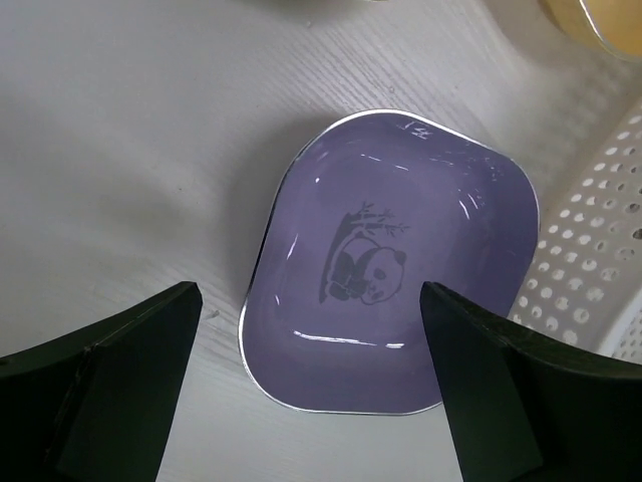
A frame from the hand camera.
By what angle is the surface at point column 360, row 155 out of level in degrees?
34°
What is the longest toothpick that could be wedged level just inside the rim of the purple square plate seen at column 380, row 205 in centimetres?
14.6 cm
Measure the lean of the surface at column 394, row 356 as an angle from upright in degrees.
52°
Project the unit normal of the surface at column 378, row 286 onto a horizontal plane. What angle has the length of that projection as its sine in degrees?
1°
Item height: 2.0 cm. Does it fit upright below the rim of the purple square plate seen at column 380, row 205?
yes
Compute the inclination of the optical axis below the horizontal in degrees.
65°
